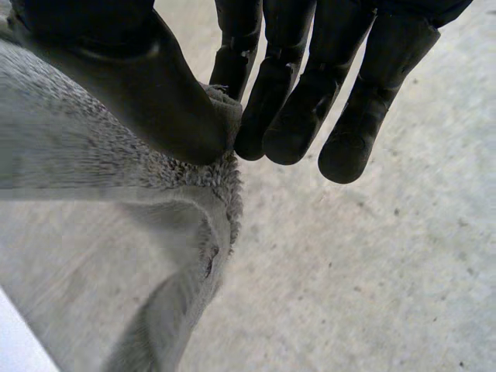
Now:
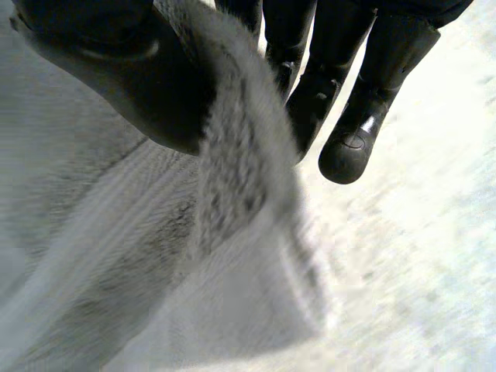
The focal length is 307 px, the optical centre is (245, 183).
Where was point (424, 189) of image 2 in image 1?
[441, 125]
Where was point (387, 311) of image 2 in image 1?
[418, 242]
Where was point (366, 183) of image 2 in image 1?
[383, 127]
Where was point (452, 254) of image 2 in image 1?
[476, 182]
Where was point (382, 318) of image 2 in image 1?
[414, 249]
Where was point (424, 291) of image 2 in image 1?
[452, 219]
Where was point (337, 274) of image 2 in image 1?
[366, 214]
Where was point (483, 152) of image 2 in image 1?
out of view
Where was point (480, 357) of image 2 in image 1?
out of view
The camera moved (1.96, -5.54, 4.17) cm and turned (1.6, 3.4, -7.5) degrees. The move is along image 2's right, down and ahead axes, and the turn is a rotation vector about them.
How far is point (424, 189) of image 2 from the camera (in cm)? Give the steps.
In image 1: (441, 125)
Lens distortion: small
Corrected for the turn = (441, 125) rotated by (-1.6, -3.4, 7.5) degrees = (421, 160)
Parallax in y = 160 - 189 = -29 px
Pixels from centre = 160 - 183 = -23 px
Depth = (focal length * move down - pixels from centre * move ahead) / parallax = (307 * (-5.54) - (-23) * 4.17) / (-29) = (-1700.78 - (-95.91)) / (-29) = -1604.87 / (-29) = 55.3 cm
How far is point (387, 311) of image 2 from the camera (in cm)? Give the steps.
In image 1: (418, 242)
Lens distortion: small
Corrected for the turn = (418, 242) rotated by (-1.6, -3.4, 7.5) degrees = (386, 269)
Parallax in y = 269 - 311 = -42 px
Pixels from centre = 269 - 183 = 86 px
Depth = (focal length * move down - pixels from centre * move ahead) / parallax = (307 * (-5.54) - 86 * 4.17) / (-42) = (-1700.78 - 358.62) / (-42) = -2059.4 / (-42) = 49.0 cm
